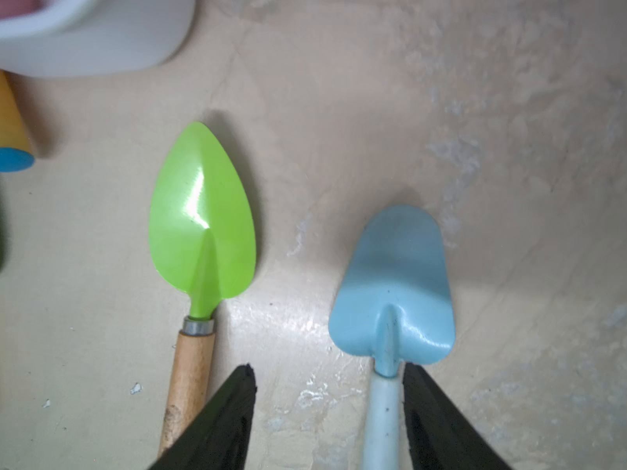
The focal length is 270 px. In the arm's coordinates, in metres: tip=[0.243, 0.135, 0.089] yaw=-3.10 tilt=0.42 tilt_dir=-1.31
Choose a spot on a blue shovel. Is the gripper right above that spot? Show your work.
Blue shovel: at (392, 314)
Spot straight below the gripper: (338, 314)
Offset right in the image ~ 0.032 m
Offset up in the image ~ 0.004 m
Image right, in the arm's axes = (cos(yaw), sin(yaw)) = (cos(-3.10), sin(-3.10)) = (-0.999, -0.042)
Image up, in the arm's axes = (-sin(yaw), cos(yaw)) = (0.042, -0.999)
Move = offset right * image right + offset up * image up = 0.032 * (-0.999, -0.042) + 0.004 * (0.042, -0.999) = (-0.032, -0.005) m
Goal = tip + move = (0.243, 0.135) + (-0.032, -0.005) = (0.211, 0.130) m
Distance to move = sqrt((-0.032)**2 + (-0.005)**2) = 0.032 m
Lined up (within 0.02 m)? 0.032 >= 0.02, so no
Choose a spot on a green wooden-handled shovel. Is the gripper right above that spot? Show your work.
Green wooden-handled shovel: at (202, 234)
Spot straight below the gripper: (338, 314)
Offset right in the image ~ -0.090 m
Offset up in the image ~ 0.045 m
Image right, in the arm's axes = (cos(yaw), sin(yaw)) = (cos(-3.10), sin(-3.10)) = (-0.999, -0.042)
Image up, in the arm's axes = (-sin(yaw), cos(yaw)) = (0.042, -0.999)
Move = offset right * image right + offset up * image up = -0.090 * (-0.999, -0.042) + 0.045 * (0.042, -0.999) = (0.092, -0.041) m
Goal = tip + move = (0.243, 0.135) + (0.092, -0.041) = (0.335, 0.094) m
Distance to move = sqrt(0.092**2 + (-0.041)**2) = 0.101 m
Lined up (within 0.02 m)? 0.101 >= 0.02, so no
